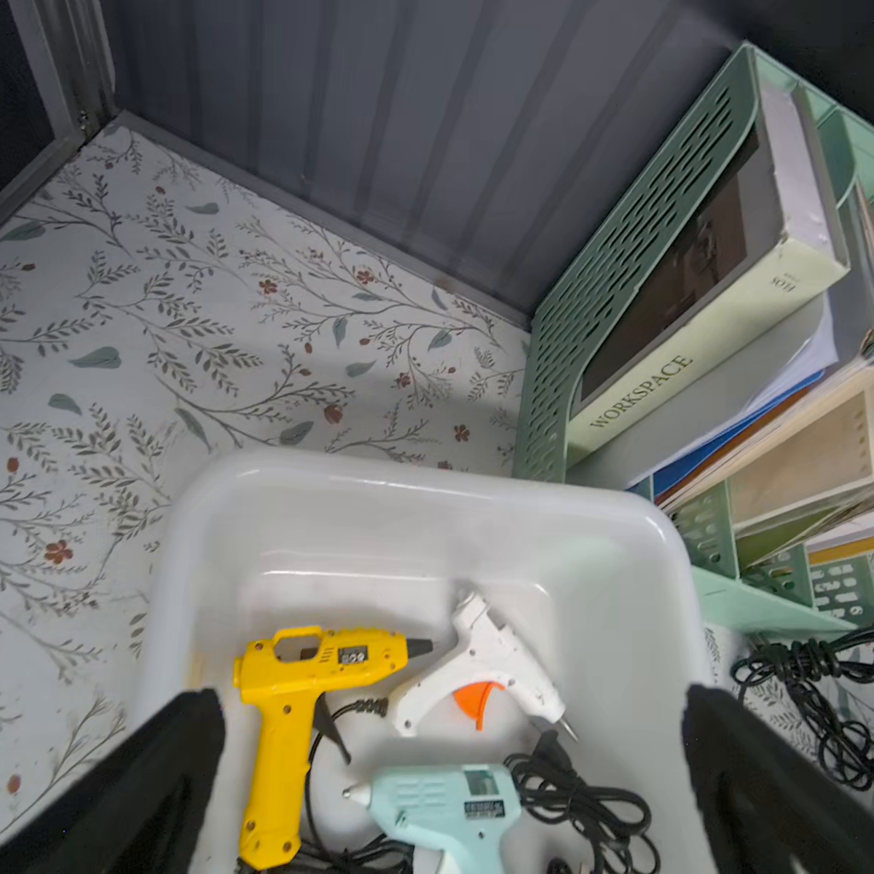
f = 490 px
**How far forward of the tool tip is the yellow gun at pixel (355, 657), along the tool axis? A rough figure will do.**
Something like 16 centimetres.

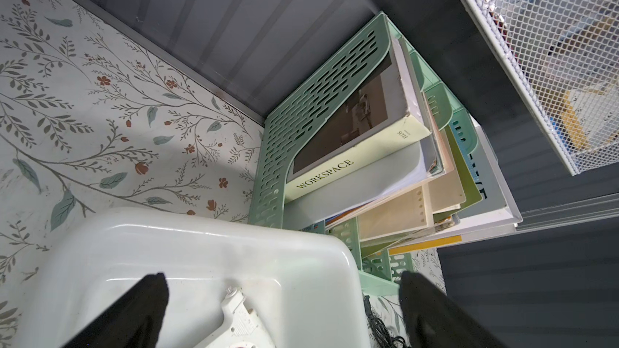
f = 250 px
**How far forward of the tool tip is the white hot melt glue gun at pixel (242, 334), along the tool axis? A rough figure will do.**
Something like 11 centimetres.

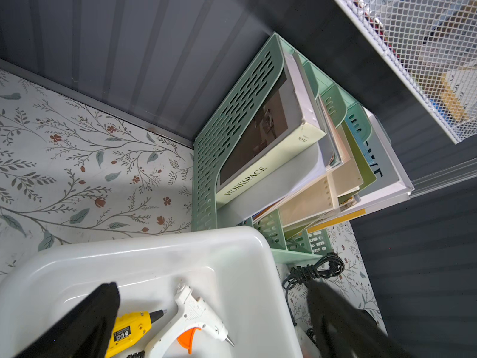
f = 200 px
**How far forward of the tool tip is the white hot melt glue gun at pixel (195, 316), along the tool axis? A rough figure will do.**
Something like 13 centimetres.

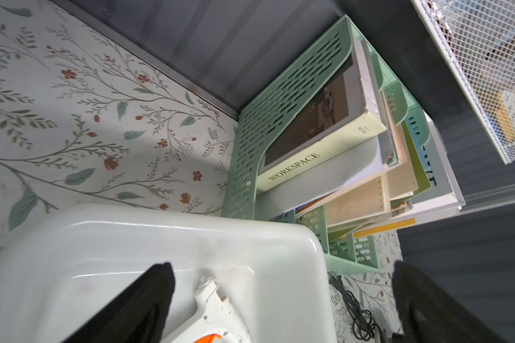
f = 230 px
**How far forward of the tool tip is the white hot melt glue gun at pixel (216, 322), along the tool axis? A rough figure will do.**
Something like 10 centimetres.

